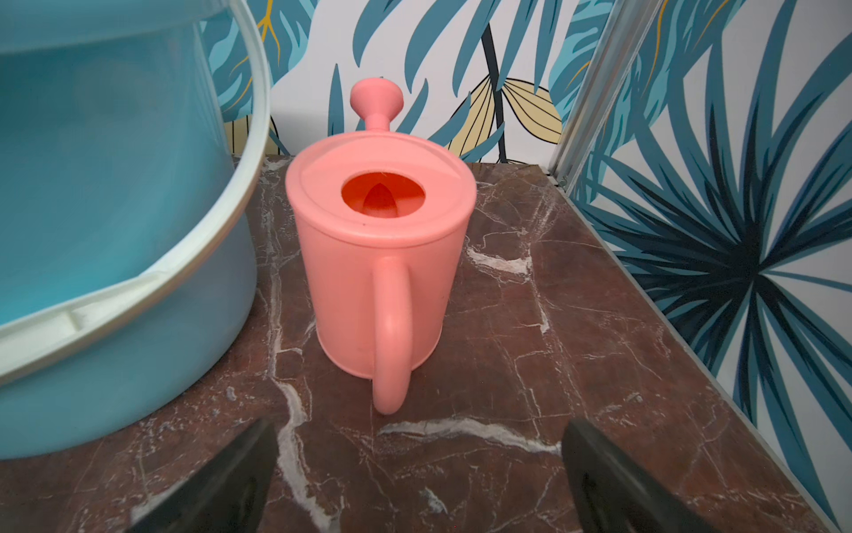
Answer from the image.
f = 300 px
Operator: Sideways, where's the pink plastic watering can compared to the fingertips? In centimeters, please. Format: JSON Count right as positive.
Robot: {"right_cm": -2.2}
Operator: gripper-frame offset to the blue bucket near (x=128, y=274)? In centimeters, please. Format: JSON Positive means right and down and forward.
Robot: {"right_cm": -11.1, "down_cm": -3.3, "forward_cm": 3.6}
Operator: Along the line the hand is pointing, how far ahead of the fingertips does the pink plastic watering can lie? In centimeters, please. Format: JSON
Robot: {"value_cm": 9.9}
